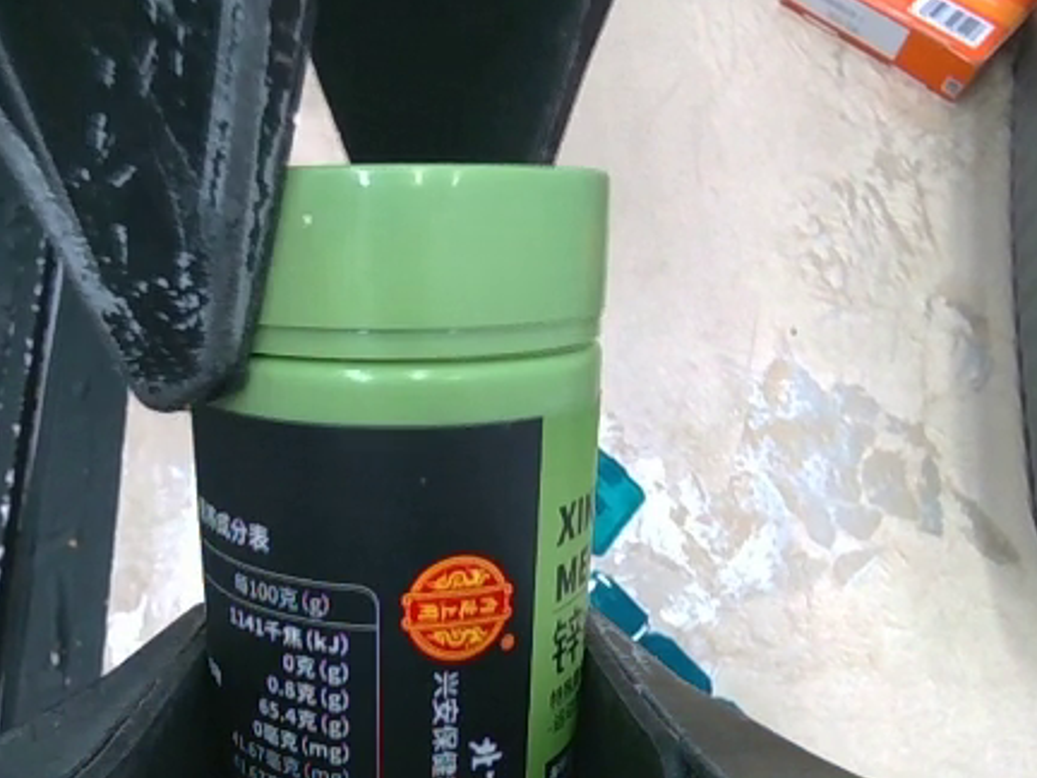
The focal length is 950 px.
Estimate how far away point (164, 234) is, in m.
0.086
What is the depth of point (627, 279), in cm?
40.0
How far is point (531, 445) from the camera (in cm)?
10.0
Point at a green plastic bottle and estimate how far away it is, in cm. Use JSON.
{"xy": [397, 471], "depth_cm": 9.6}
